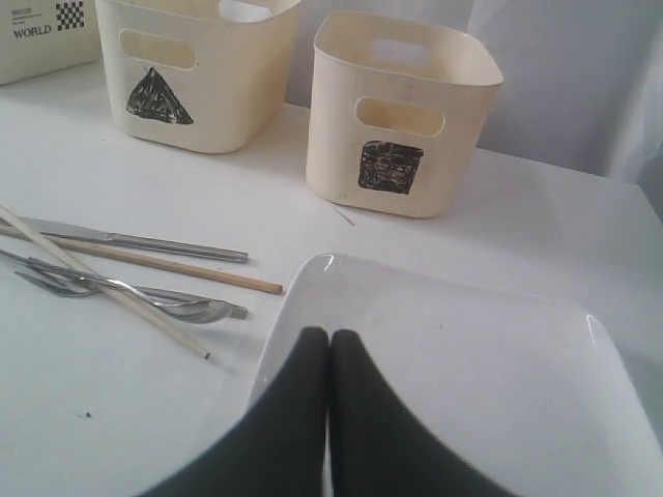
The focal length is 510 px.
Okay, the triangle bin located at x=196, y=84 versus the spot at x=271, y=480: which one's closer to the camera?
the spot at x=271, y=480

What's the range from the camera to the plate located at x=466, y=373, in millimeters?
Its depth is about 355 mm.

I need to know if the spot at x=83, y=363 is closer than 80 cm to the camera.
yep

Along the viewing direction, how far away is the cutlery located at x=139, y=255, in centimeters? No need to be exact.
Roughly 41 cm from the viewpoint.

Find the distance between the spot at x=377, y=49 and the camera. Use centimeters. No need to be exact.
I'd say 69 cm.

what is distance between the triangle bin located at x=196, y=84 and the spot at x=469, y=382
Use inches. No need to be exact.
Estimated: 15 in.

